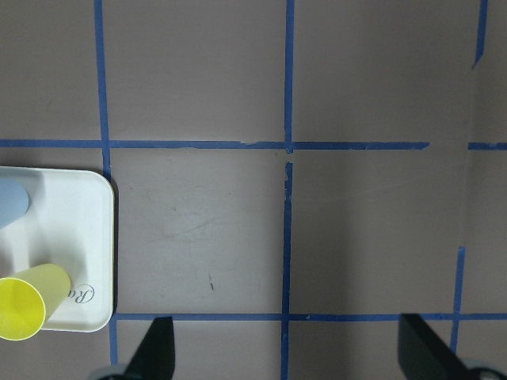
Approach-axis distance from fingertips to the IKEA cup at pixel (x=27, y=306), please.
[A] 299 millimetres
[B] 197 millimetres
[A]
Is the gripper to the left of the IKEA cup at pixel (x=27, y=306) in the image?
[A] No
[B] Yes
[A]
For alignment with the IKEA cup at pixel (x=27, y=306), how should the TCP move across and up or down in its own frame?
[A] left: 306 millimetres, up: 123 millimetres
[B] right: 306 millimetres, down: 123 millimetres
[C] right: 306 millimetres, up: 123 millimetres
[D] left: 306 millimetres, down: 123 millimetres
[D]
